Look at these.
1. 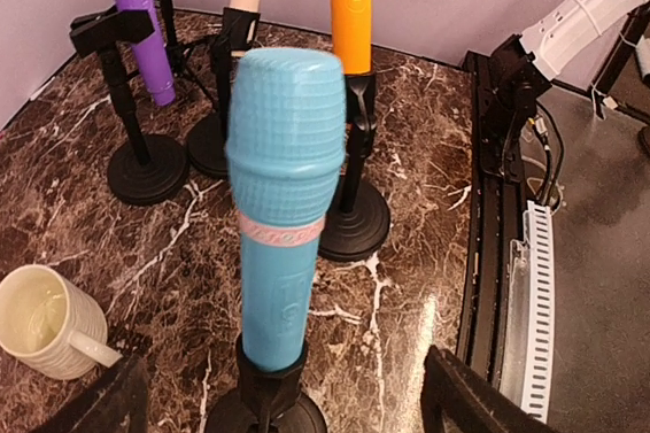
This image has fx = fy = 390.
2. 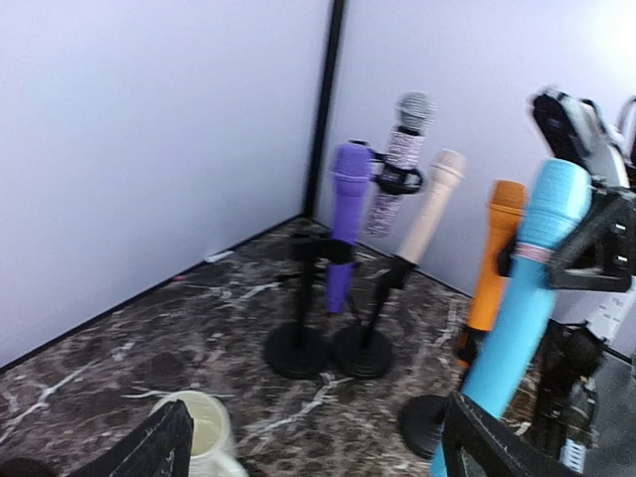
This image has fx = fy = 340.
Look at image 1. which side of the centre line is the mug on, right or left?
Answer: Left
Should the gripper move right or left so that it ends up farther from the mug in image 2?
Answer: Right
